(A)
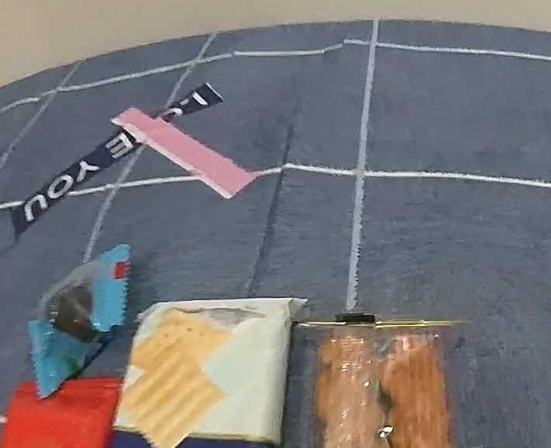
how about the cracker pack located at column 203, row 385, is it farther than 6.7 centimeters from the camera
Yes
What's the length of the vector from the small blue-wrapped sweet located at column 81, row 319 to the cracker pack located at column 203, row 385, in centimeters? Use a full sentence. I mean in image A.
Going straight from the small blue-wrapped sweet located at column 81, row 319 to the cracker pack located at column 203, row 385 covers 5.8 centimeters.
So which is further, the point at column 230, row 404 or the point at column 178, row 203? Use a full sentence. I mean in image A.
Given the point at column 230, row 404 and the point at column 178, row 203, the farther one from the lens is the point at column 178, row 203.
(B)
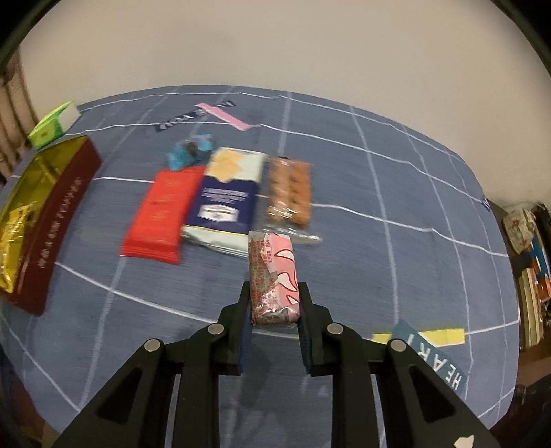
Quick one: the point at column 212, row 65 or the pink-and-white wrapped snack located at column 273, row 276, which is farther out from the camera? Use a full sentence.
Of the two, the pink-and-white wrapped snack located at column 273, row 276 and the point at column 212, row 65, the farther is the point at column 212, row 65.
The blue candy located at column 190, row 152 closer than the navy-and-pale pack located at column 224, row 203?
No
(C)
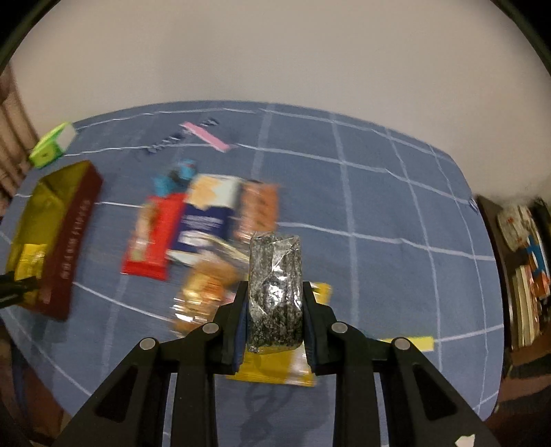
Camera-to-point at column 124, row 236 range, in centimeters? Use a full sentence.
Along the camera's viewing axis, the point at column 124, row 236 is 21.8 centimeters out.
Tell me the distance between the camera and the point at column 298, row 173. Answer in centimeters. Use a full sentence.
The point at column 298, row 173 has a depth from the camera of 28.1 centimeters.
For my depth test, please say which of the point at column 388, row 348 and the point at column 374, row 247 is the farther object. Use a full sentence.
Seen from the camera, of the point at column 388, row 348 and the point at column 374, row 247 the further one is the point at column 374, row 247.
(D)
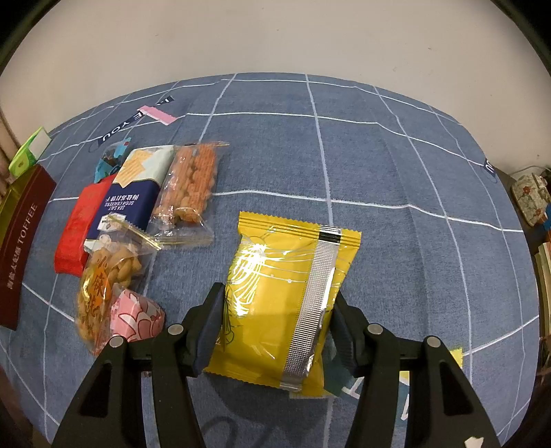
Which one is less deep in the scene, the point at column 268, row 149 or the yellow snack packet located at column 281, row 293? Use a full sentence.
For the point at column 268, row 149 versus the yellow snack packet located at column 281, row 293, closer to the camera is the yellow snack packet located at column 281, row 293.
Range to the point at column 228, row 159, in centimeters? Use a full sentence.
The z-distance from the camera to the point at column 228, row 159 is 18.2 centimeters.
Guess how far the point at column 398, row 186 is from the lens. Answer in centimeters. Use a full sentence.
The z-distance from the camera to the point at column 398, row 186 is 17.0 centimeters.
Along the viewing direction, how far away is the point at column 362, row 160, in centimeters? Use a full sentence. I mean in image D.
Relative to the camera, the point at column 362, row 160 sits at a depth of 18.4 centimeters.
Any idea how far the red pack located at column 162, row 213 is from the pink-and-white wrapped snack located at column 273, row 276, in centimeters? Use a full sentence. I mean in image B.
distance from the red pack located at column 162, row 213 to the pink-and-white wrapped snack located at column 273, row 276 is roughly 12.5 centimeters
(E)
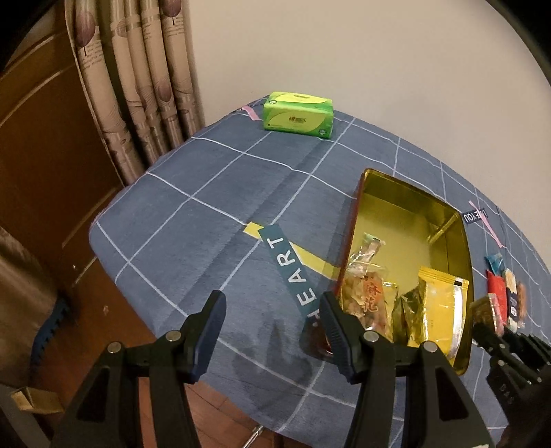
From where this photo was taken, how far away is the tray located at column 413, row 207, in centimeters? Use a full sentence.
The estimated depth of the tray located at column 413, row 207 from the camera is 26.9 centimeters.
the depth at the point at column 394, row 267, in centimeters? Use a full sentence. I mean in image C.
The depth at the point at column 394, row 267 is 22.1 centimeters.
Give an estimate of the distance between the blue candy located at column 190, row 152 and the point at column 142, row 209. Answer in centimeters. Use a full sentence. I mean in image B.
distance from the blue candy located at column 190, row 152 to the point at column 142, row 209 is roughly 8.4 centimeters
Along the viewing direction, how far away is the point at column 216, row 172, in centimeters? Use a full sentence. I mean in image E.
The z-distance from the camera to the point at column 216, row 172 is 31.4 centimeters.
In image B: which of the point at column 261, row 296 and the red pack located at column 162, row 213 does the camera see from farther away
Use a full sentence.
Between the point at column 261, row 296 and the red pack located at column 162, row 213, the one lying at greater depth is the red pack located at column 162, row 213.
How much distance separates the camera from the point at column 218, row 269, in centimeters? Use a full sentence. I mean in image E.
Seen from the camera, the point at column 218, row 269 lies at a depth of 22.4 centimeters.
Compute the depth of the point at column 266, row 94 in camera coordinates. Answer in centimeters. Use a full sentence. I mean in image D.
The estimated depth of the point at column 266, row 94 from the camera is 24.9 centimeters.
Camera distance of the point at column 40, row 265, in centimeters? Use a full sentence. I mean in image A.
Looking through the camera, the point at column 40, row 265 is about 22.2 centimeters away.
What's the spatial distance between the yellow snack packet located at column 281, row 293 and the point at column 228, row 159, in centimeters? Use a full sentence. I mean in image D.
The point at column 228, row 159 lies at a distance from the yellow snack packet located at column 281, row 293 of about 13.3 centimeters.
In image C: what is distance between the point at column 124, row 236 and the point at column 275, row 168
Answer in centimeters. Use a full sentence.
The Euclidean distance from the point at column 124, row 236 to the point at column 275, row 168 measures 21.9 centimeters.
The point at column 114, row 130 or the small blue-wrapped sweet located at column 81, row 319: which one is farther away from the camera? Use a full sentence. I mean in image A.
For the point at column 114, row 130 versus the small blue-wrapped sweet located at column 81, row 319, the deeper object is the point at column 114, row 130.
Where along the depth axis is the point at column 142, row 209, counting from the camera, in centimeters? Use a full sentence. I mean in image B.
The camera is separated from the point at column 142, row 209 by 17.4 centimeters.
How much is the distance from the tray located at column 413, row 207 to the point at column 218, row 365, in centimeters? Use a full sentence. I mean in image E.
The distance separating the tray located at column 413, row 207 and the point at column 218, row 365 is roughly 33.1 centimeters.
